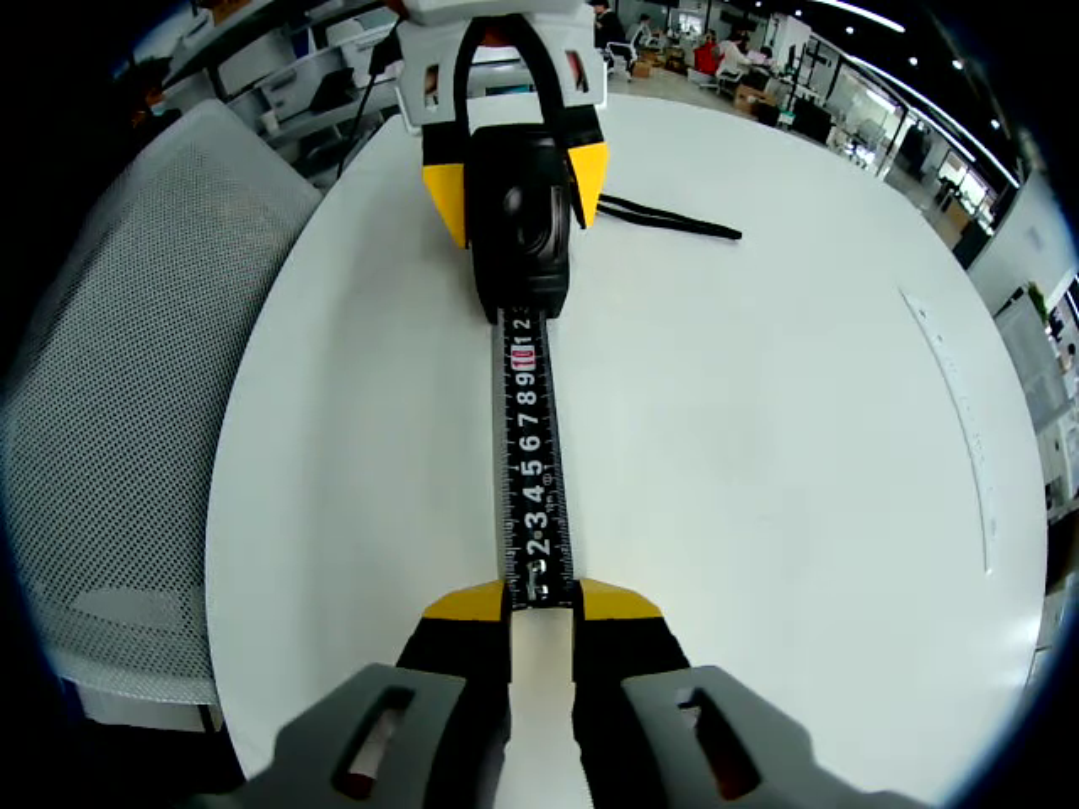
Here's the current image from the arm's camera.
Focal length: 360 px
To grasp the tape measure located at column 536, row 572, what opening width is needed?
0.9 inches
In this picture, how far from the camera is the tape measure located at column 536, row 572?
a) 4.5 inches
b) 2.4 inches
a) 4.5 inches
